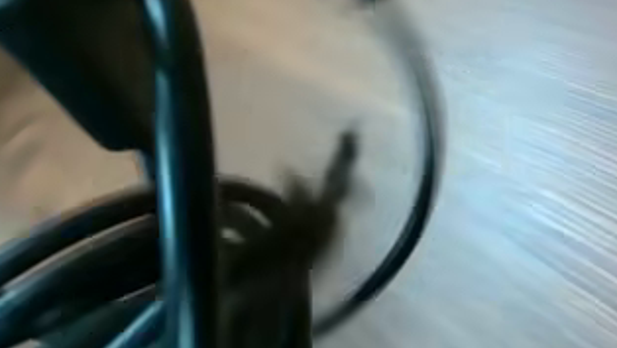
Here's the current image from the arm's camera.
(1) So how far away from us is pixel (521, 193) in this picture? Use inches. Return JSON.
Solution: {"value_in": 11.6}
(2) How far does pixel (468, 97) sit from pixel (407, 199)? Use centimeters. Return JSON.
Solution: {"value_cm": 6.0}
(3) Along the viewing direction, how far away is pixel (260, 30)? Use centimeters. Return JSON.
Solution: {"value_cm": 47.7}
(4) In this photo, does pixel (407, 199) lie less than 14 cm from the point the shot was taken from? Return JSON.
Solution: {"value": false}
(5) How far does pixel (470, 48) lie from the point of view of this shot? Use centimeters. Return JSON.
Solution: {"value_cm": 34.2}
